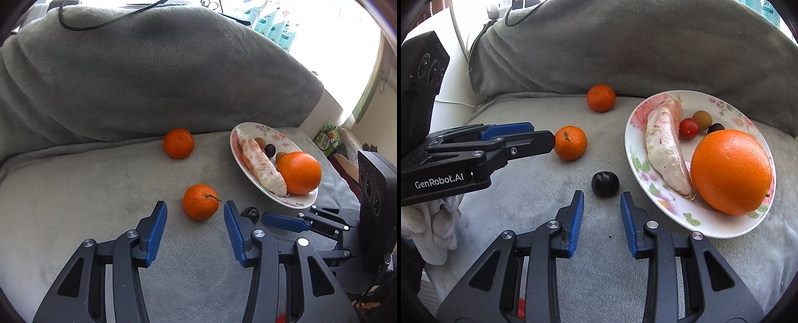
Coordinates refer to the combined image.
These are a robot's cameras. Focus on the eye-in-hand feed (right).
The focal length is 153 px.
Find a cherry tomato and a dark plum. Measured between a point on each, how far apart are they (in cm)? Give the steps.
Cherry tomato: pixel (689, 128), depth ≈ 14.1 cm
Dark plum: pixel (605, 183), depth ≈ 12.4 cm
Difference across the image ≈ 10.4 cm
Depth difference = 14.1 - 12.4 = 1.7 cm
Straight-line distance = √(difference across the image² + depth difference²) = √(10.4² + 1.7²) = 10.5 cm
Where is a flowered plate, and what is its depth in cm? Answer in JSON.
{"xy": [721, 230], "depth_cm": 7.3}
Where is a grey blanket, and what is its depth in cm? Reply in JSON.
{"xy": [540, 199], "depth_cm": 14.2}
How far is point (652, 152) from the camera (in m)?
0.12
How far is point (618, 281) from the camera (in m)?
0.09
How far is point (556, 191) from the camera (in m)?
0.14
